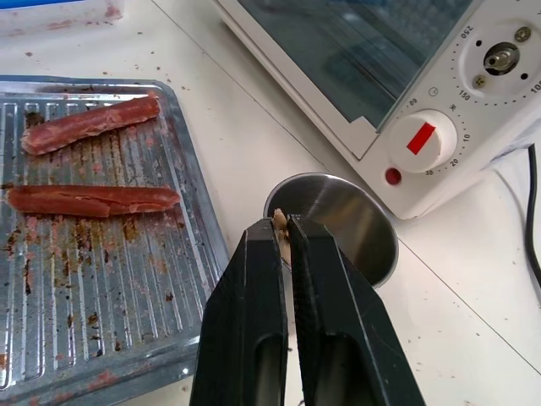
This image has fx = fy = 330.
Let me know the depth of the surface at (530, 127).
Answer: 19.5 centimetres
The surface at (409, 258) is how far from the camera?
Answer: 26.6 centimetres
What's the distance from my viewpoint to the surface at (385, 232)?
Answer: 19.2 centimetres
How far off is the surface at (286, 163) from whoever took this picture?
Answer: 28.4 centimetres
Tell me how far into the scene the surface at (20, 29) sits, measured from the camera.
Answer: 27.2 centimetres
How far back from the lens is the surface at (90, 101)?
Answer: 25.5 centimetres
